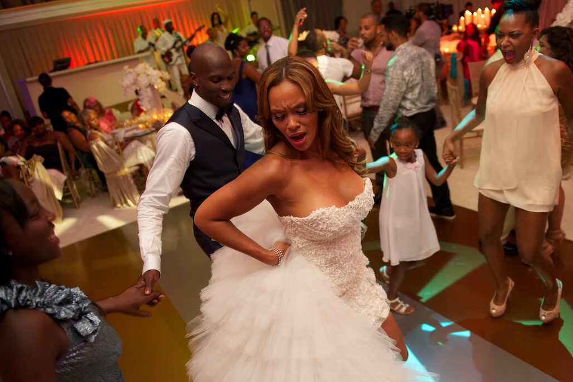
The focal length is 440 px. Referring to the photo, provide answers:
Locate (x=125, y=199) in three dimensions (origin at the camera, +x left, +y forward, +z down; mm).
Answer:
(2279, 6353, 119)

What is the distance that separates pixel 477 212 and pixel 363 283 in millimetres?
2819

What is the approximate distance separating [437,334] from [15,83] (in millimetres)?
12380

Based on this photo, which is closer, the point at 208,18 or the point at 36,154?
the point at 36,154

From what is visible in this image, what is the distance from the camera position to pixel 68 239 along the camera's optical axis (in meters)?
5.52

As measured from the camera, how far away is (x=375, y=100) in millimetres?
4420

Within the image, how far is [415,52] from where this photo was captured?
12.7 feet

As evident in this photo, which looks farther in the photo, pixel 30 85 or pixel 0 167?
pixel 30 85

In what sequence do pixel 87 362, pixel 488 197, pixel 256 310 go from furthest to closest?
pixel 488 197
pixel 256 310
pixel 87 362

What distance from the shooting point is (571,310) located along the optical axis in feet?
8.89

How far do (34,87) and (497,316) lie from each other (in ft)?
33.0

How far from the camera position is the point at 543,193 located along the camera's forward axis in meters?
2.39

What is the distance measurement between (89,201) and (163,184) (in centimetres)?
537

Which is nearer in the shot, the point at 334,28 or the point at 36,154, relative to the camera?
the point at 36,154

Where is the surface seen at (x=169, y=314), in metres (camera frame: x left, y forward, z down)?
(0.94, 3.58, 1.00)

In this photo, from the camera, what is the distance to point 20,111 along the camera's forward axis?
1148 centimetres

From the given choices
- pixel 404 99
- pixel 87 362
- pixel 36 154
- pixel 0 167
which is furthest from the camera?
pixel 36 154

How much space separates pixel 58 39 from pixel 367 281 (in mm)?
12857

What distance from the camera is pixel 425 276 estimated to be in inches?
132

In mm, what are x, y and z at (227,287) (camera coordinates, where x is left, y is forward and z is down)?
(236, 1765, 385)

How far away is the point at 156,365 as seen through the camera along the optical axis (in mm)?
3039

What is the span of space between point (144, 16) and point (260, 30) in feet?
27.4

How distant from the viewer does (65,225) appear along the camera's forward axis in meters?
6.07
